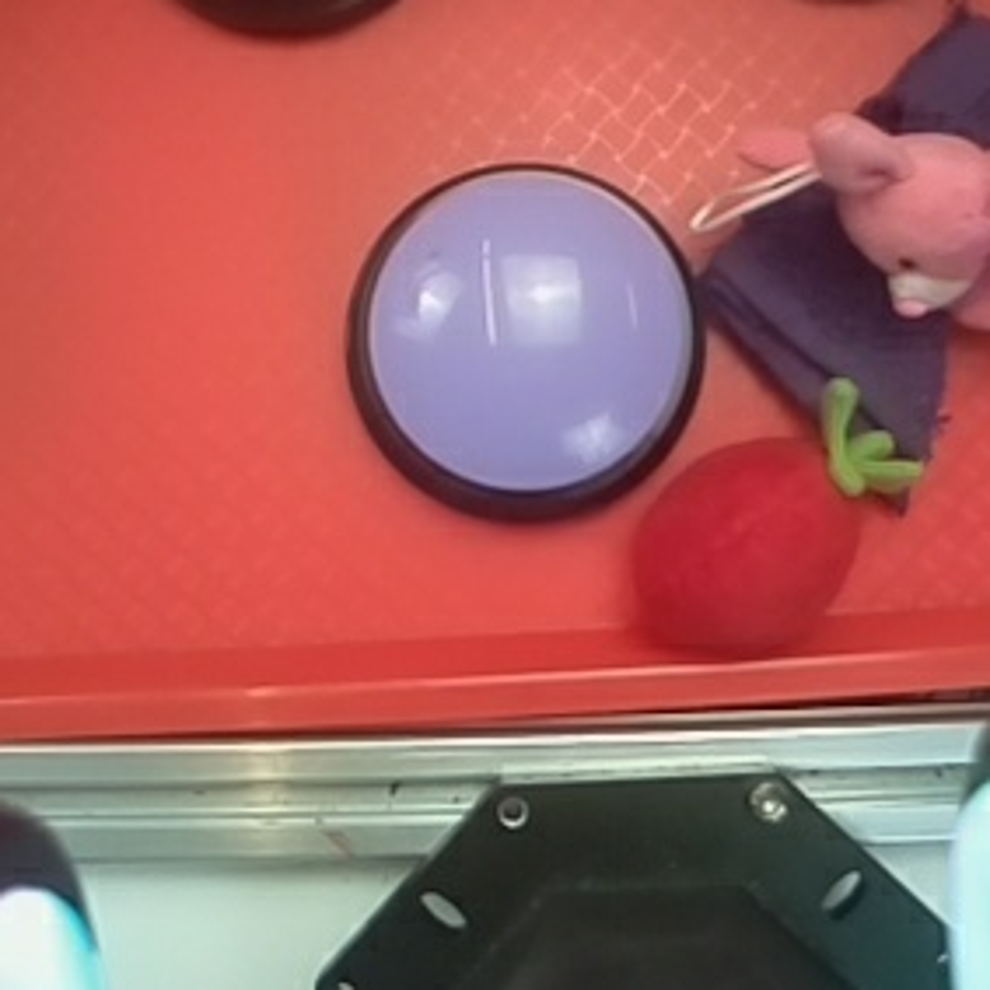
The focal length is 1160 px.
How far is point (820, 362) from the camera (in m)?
0.272
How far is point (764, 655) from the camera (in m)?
0.272
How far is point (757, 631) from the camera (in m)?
0.255
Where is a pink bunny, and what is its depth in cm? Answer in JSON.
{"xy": [970, 215], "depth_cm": 24.6}
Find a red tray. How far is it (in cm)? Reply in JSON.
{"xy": [12, 453], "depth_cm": 28.3}
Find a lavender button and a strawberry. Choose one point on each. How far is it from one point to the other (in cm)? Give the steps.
Lavender button: at (522, 334), depth ~ 25.6 cm
Strawberry: at (743, 547), depth ~ 24.8 cm
Difference across the image ~ 6.7 cm
Depth difference = 25.6 - 24.8 = 0.8 cm
Total distance = sqrt(difference across the image**2 + depth difference**2) = sqrt(6.7**2 + 0.8**2) = 6.7 cm
